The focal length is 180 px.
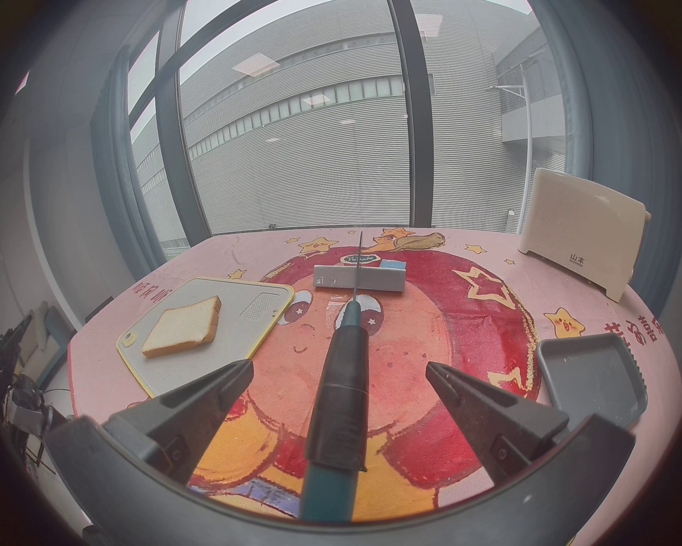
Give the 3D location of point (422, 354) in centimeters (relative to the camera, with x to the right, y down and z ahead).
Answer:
(7.0, 7.0, 14.1)

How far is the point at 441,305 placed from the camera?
18.7cm

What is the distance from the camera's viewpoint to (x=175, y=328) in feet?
0.56

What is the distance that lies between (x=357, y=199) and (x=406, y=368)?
81.9 centimetres

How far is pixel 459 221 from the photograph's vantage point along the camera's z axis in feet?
2.27

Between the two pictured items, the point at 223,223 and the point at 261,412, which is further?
the point at 223,223

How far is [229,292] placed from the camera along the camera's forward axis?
0.836 feet

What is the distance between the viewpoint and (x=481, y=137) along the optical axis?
498mm

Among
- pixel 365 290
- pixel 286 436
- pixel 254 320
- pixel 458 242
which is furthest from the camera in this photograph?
pixel 458 242

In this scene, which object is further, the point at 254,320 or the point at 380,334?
the point at 254,320

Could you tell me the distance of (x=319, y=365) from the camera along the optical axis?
0.479 feet

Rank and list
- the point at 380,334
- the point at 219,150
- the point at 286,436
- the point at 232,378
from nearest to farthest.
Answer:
the point at 232,378
the point at 286,436
the point at 380,334
the point at 219,150

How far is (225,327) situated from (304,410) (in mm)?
137

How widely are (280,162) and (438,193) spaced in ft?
2.50

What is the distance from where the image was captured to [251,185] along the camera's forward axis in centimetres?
94.9

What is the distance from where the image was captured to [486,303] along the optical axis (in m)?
0.18

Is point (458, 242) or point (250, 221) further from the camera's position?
point (250, 221)

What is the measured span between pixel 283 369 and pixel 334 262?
0.20 metres

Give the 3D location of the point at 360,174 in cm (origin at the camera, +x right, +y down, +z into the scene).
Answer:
(9.1, -44.3, 77.0)

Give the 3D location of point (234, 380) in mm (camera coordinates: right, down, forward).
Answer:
(-50, 51, 73)

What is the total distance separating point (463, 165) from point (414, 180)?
23.3 centimetres

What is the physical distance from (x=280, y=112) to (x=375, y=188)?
60.4cm

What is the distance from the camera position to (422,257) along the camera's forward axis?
288mm
